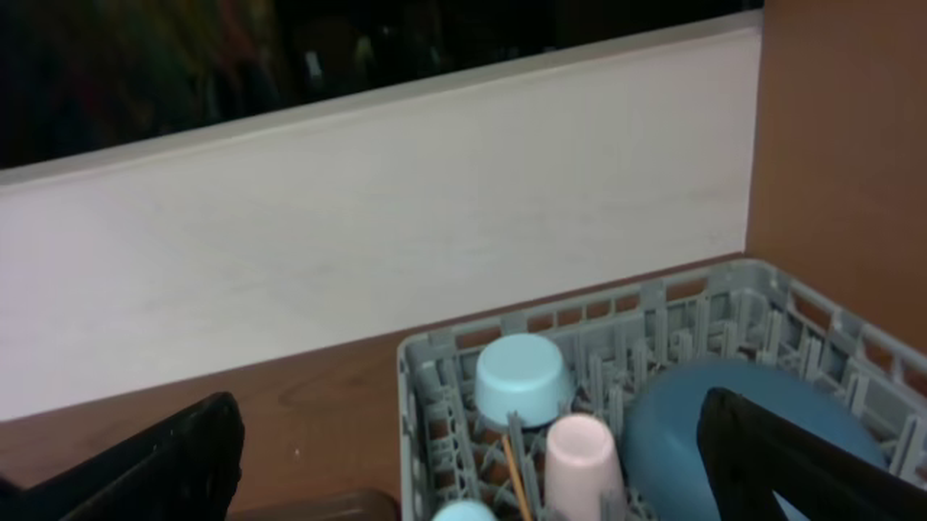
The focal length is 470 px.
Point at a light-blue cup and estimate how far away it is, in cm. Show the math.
Position in the image: (523, 375)
Opposite edges: (477, 381), (571, 381)
Size in pixels = 571 - 477 = 94 px
Real size ≈ 10.4 cm
Depth = focal length * real size / size in pixels = 470 * 10.4 / 94 = 52.0 cm
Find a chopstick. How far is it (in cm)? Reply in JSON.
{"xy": [507, 446], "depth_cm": 50.4}
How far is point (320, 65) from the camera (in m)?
0.66
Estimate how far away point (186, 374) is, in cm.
76.6
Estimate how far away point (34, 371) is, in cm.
73.5
